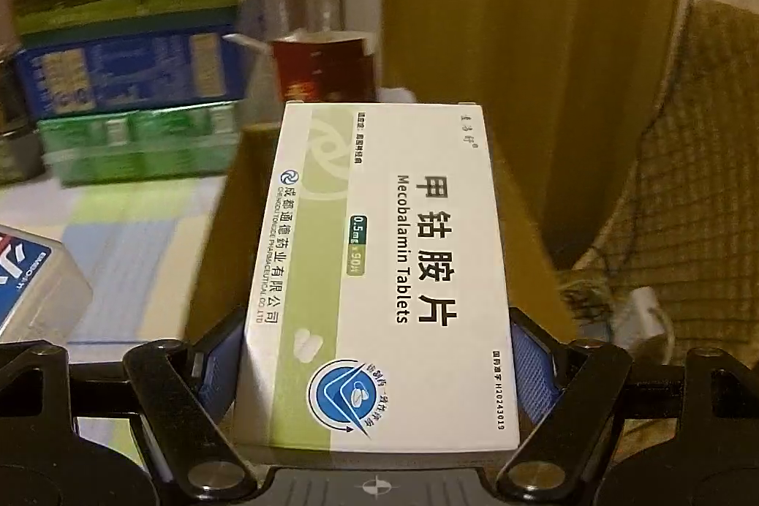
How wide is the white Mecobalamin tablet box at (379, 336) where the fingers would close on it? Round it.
~6 centimeters.
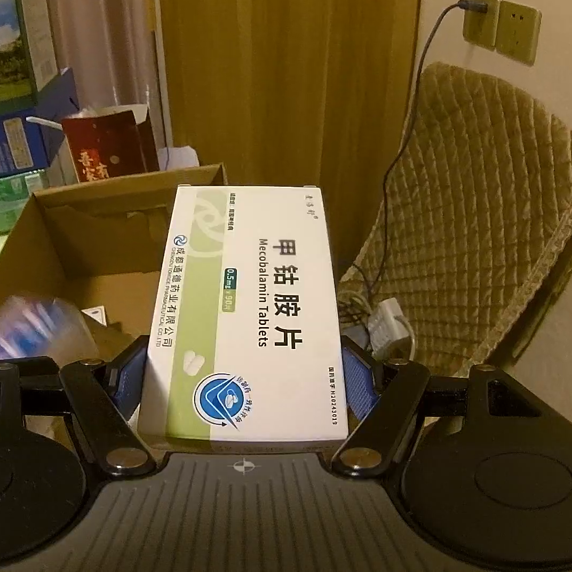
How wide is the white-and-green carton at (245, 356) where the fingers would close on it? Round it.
~6 centimeters.
